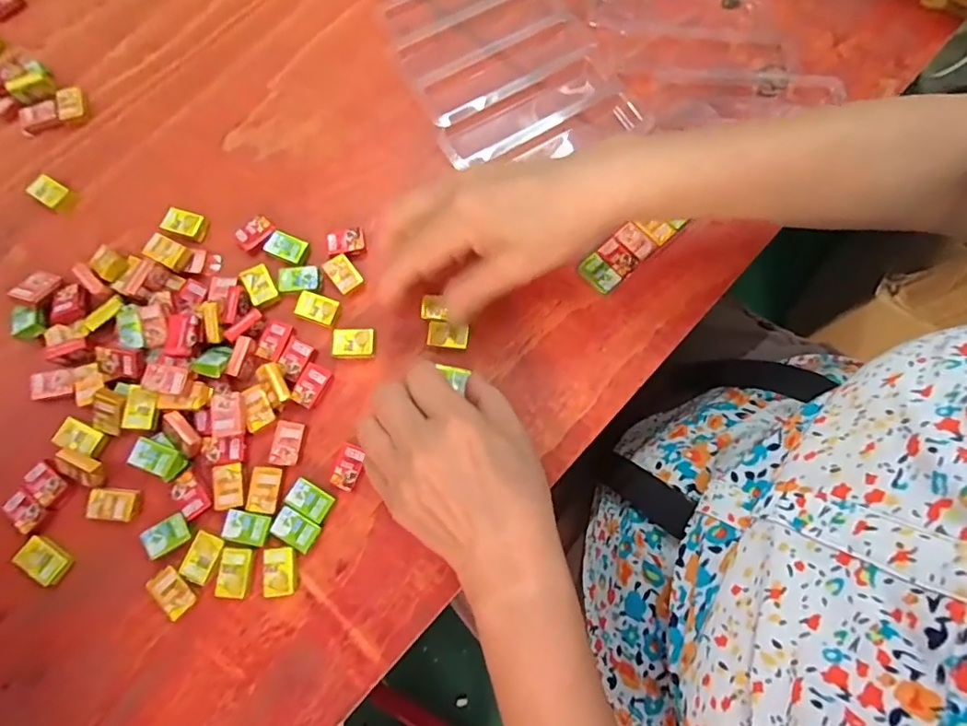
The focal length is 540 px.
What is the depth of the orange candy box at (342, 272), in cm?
34.9
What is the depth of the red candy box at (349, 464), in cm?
31.8
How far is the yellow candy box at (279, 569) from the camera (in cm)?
30.2
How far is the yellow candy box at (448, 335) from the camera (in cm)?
33.9
